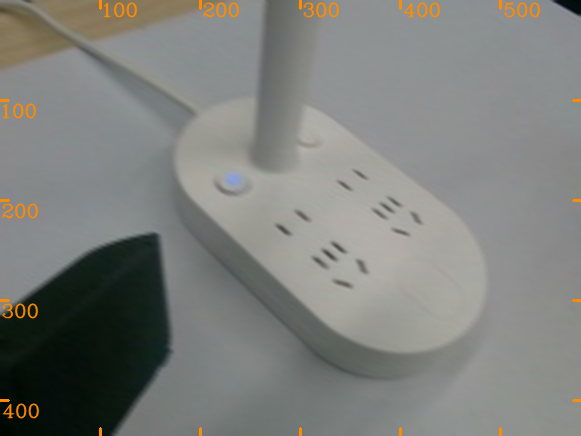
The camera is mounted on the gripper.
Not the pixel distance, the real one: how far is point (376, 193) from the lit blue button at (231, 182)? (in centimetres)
7.4 centimeters.
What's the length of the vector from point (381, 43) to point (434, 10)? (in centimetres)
9.2 centimeters.
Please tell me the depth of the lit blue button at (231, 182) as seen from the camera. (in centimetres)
24.1 centimeters.
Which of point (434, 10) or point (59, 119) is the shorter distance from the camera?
Point (59, 119).
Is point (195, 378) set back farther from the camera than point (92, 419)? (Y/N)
Y.
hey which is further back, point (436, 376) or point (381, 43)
Point (381, 43).
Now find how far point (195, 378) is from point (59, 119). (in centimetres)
17.8 centimeters.
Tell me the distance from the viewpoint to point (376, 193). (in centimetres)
25.0 centimeters.
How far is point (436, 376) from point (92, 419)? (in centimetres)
18.8 centimeters.
